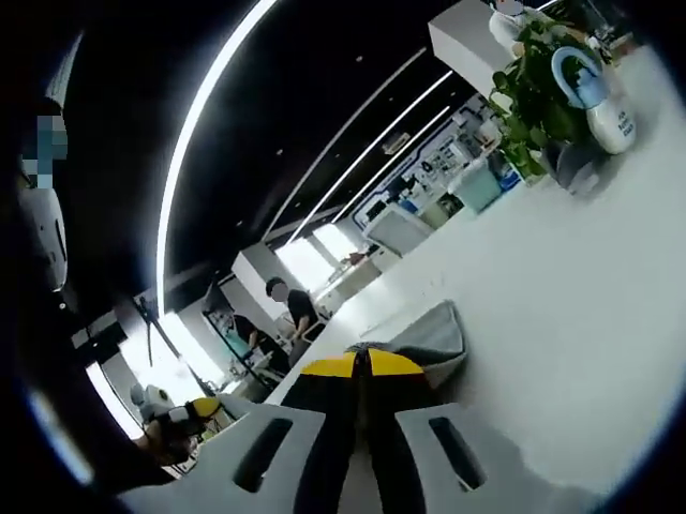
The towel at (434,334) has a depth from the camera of 0.32 metres.
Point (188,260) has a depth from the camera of 3.29 metres.
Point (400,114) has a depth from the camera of 4.50 metres.
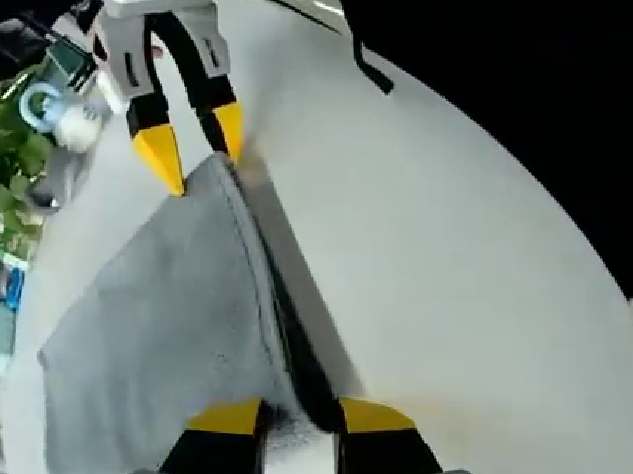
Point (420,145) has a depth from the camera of 0.15 metres.
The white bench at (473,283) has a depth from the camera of 0.11 metres.
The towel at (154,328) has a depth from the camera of 0.17 metres.
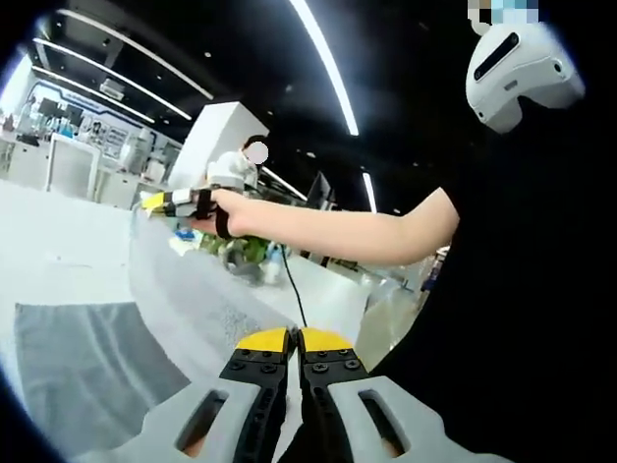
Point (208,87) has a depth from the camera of 2.86 metres.
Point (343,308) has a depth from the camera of 0.93 metres.
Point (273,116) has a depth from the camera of 3.42 metres.
